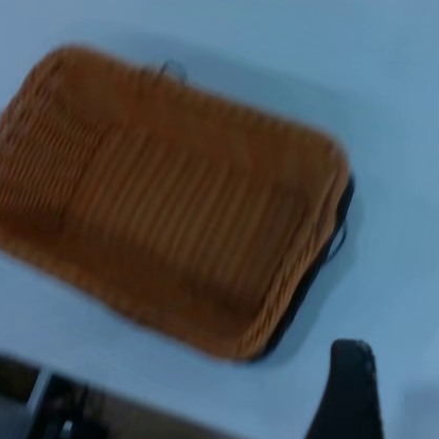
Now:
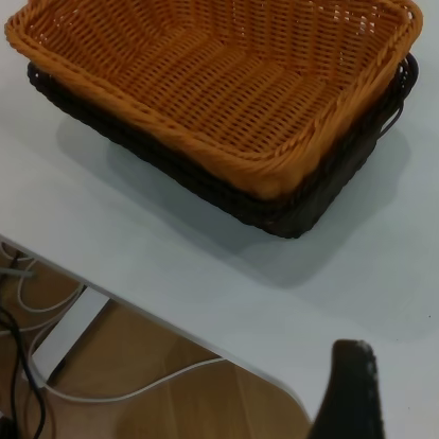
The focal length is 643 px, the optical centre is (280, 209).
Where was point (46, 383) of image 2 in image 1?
hidden
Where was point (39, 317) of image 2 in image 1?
hidden
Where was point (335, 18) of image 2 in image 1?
[263, 146]
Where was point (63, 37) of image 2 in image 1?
[10, 190]
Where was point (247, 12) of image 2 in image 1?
[178, 121]
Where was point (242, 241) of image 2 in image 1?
hidden
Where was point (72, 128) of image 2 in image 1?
hidden
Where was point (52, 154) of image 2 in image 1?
[31, 283]
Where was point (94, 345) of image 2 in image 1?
hidden
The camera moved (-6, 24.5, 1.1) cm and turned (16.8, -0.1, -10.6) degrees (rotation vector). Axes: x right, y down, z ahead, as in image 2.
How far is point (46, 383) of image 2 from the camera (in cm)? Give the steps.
Same point in image 1: hidden, so can't triangulate
Depth by eye ~ 125.6 cm
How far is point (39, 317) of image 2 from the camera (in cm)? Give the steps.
Same point in image 1: hidden, so can't triangulate
Depth by eye ~ 134.7 cm
